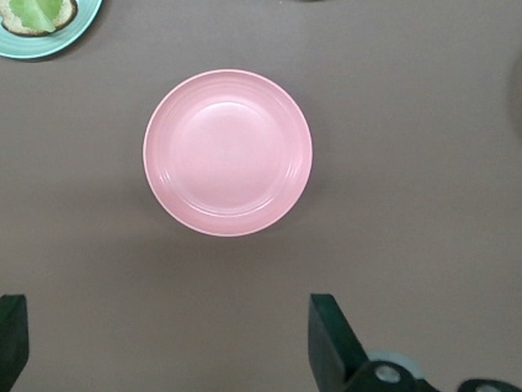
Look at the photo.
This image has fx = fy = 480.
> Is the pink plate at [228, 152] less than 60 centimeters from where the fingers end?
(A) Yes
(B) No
A
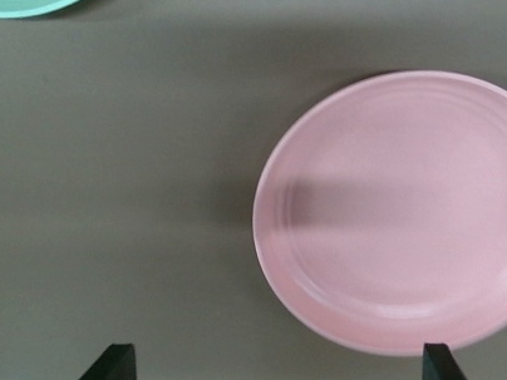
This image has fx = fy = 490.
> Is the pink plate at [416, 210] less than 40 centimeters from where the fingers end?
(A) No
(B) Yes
B
